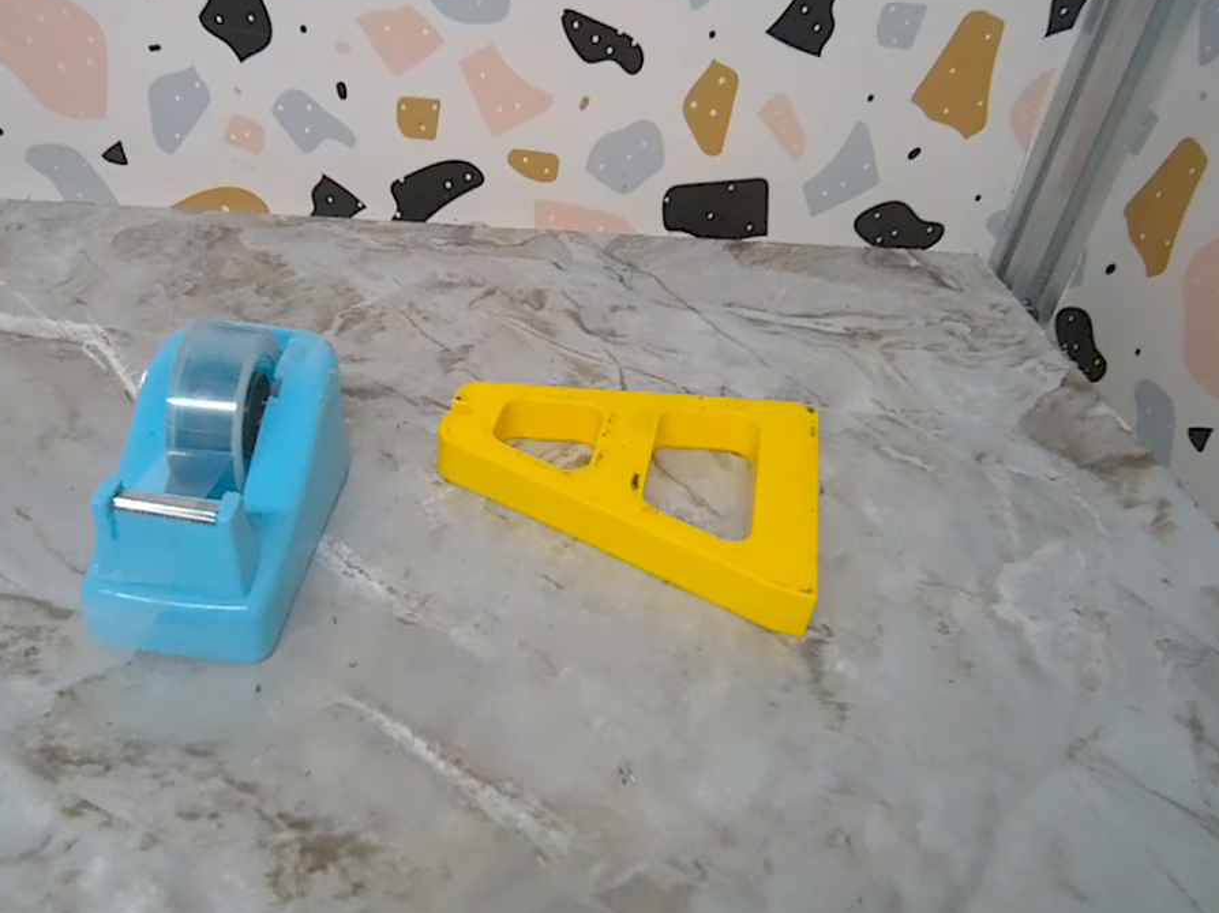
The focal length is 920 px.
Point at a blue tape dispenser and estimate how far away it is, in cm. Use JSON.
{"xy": [212, 506], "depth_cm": 22.3}
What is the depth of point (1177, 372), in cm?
39.9
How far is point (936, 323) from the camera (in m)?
0.41
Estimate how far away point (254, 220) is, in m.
0.44
